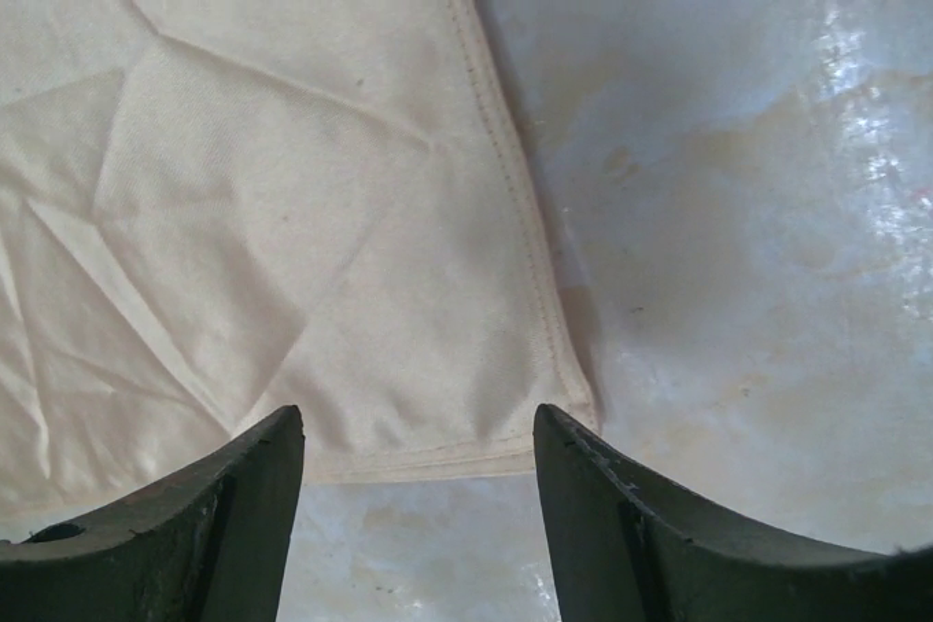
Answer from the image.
If you want to line up with the cloth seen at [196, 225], is it a left or a right move?
Answer: Left.
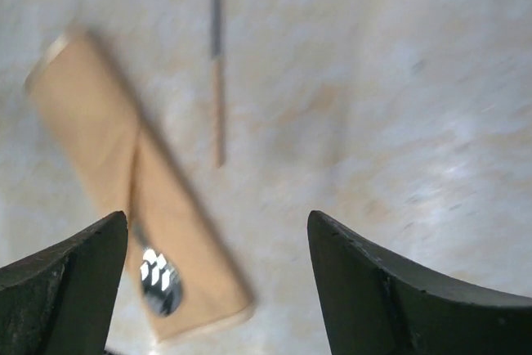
If you want to line up with the utensil seen at [160, 277], is it a left or a right move?
Answer: Left.
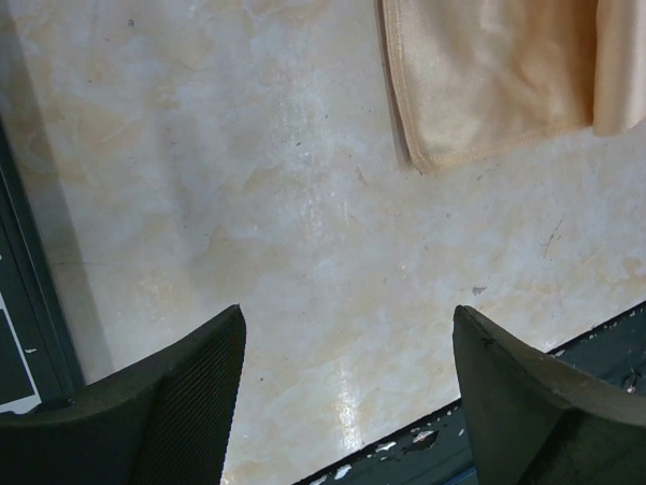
If you want to line up with the cloth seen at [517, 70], is it a left or a right move?
Answer: Right.
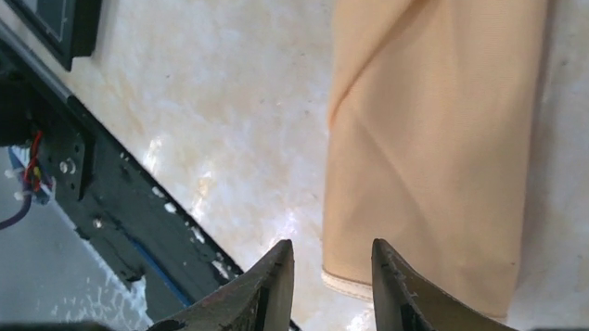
If you want to line up with the cloth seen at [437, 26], is it a left or a right move?
Answer: Right.
